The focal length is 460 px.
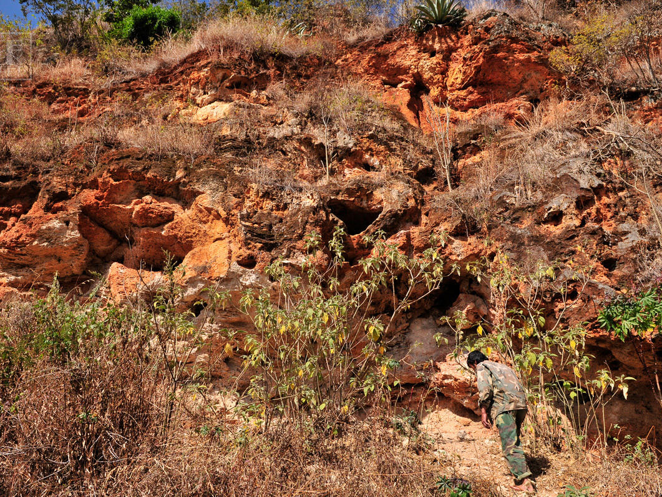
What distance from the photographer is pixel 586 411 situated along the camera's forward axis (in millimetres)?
5297

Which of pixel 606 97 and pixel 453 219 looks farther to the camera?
pixel 606 97

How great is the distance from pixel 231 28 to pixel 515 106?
19.4 ft

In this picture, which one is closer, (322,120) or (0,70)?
(322,120)

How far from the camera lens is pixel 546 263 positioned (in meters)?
5.62

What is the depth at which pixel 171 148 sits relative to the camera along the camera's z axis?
21.2 feet

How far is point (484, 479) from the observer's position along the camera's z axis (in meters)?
4.18

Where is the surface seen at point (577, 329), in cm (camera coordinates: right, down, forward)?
(258, 85, 489)

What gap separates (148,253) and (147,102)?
4071 millimetres

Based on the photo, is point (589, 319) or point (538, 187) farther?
point (538, 187)

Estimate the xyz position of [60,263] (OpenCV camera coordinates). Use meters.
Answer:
(-3.61, 0.20, 5.97)

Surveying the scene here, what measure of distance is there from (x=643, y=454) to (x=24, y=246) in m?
7.47

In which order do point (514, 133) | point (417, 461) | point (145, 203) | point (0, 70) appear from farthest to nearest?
point (0, 70) → point (514, 133) → point (145, 203) → point (417, 461)

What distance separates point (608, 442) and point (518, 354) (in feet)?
5.47

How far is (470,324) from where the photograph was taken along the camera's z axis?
19.5ft

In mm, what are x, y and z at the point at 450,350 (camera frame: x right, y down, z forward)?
(1570, 1347, 6097)

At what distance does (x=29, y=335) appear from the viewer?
4.10 meters

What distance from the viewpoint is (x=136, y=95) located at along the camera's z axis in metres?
9.13

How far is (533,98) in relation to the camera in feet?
29.8

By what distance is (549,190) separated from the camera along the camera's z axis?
615cm

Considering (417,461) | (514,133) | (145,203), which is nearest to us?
(417,461)

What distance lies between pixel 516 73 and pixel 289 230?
6.31 m

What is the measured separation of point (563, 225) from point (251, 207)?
12.9ft
